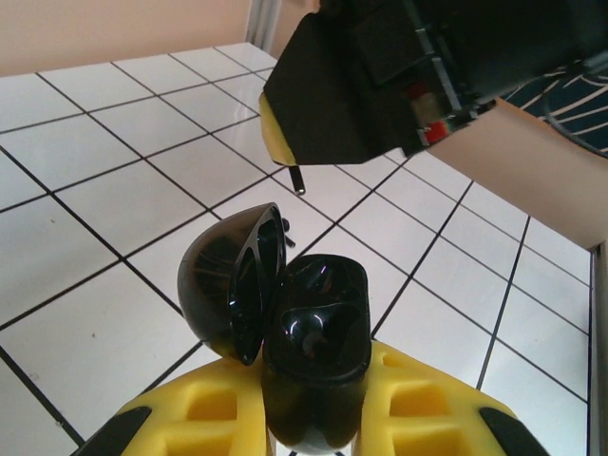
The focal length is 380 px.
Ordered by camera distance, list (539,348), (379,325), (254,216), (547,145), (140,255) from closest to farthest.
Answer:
1. (254,216)
2. (140,255)
3. (379,325)
4. (539,348)
5. (547,145)

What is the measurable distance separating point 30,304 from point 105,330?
0.055 meters

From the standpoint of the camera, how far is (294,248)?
381mm

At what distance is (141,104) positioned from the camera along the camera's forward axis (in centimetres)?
47.6

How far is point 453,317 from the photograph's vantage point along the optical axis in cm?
38.0

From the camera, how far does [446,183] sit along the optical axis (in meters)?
0.572

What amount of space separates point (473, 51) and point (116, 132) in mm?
410

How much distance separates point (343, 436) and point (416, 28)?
0.344 ft

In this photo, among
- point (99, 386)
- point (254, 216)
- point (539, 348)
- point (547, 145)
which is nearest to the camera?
point (254, 216)

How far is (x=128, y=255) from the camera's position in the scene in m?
0.318

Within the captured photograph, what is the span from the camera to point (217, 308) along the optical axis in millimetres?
64

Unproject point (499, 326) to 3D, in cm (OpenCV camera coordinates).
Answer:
(20.7, 10.1, 39.2)

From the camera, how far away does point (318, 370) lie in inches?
2.48

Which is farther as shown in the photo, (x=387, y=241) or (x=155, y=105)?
(x=155, y=105)

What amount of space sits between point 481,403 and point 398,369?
0.051 ft

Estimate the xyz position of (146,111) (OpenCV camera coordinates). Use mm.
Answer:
(-196, -149, 470)

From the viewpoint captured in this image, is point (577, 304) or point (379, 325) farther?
point (577, 304)

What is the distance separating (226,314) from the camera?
6.3cm

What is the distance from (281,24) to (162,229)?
568mm

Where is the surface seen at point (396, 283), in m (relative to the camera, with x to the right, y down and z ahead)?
(0.098, 0.055, 0.390)

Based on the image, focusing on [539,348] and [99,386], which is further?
[539,348]

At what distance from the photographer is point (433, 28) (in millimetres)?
112

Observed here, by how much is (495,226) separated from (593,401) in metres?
0.241
